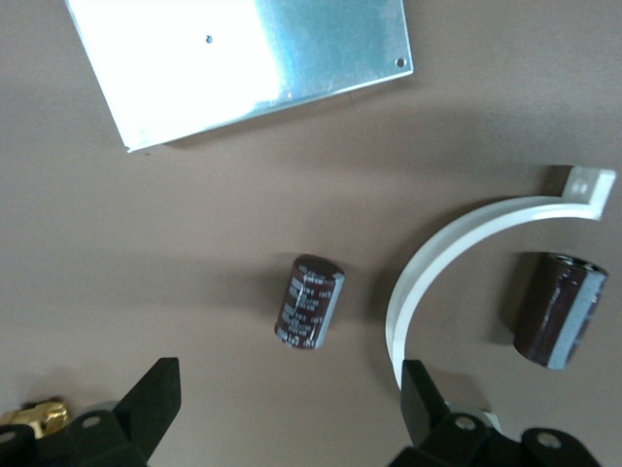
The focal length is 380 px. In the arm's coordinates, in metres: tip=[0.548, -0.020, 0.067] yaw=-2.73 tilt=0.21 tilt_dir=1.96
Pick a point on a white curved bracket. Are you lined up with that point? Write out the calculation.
White curved bracket: pixel (584, 197)
Spot straight below the gripper: (295, 325)
Offset right in the image ~ 0.151 m
Offset up in the image ~ 0.067 m
Image right, in the arm's axes = (cos(yaw), sin(yaw)) = (cos(-2.73), sin(-2.73)) = (-0.916, -0.400)
Image up, in the arm's axes = (-sin(yaw), cos(yaw)) = (0.400, -0.916)
Move = offset right * image right + offset up * image up = 0.151 * (-0.916, -0.400) + 0.067 * (0.400, -0.916) = (-0.112, -0.122) m
New position = tip + move = (0.548, -0.020) + (-0.112, -0.122) = (0.436, -0.142) m
Distance to move = sqrt((-0.112)**2 + (-0.122)**2) = 0.166 m
Lined up (within 0.02 m)? 0.166 >= 0.02, so no
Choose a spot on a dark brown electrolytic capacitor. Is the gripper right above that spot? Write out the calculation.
Dark brown electrolytic capacitor: pixel (316, 281)
Spot straight below the gripper: (295, 325)
Offset right in the image ~ 0.013 m
Offset up in the image ~ 0.026 m
Image right, in the arm's axes = (cos(yaw), sin(yaw)) = (cos(-2.73), sin(-2.73)) = (-0.916, -0.400)
Image up, in the arm's axes = (-sin(yaw), cos(yaw)) = (0.400, -0.916)
Move = offset right * image right + offset up * image up = 0.013 * (-0.916, -0.400) + 0.026 * (0.400, -0.916) = (-0.002, -0.029) m
New position = tip + move = (0.548, -0.020) + (-0.002, -0.029) = (0.546, -0.049) m
Distance to move = sqrt((-0.002)**2 + (-0.029)**2) = 0.029 m
Lined up (within 0.02 m)? 0.029 >= 0.02, so no
